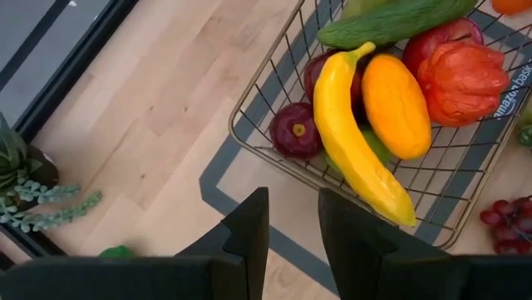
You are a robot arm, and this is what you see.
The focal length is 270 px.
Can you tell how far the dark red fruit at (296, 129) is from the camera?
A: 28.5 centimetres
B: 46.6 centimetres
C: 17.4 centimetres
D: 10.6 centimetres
A

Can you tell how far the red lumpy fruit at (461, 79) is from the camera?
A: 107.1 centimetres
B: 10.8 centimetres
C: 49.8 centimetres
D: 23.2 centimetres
D

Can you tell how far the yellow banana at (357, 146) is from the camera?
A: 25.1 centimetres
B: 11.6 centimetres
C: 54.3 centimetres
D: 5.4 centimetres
A

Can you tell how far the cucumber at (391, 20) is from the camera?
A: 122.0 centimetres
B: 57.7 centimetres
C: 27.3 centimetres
C

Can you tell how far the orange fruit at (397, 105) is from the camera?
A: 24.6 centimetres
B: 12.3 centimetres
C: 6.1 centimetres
A

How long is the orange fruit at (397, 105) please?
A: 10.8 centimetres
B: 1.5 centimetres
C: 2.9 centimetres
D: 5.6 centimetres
A

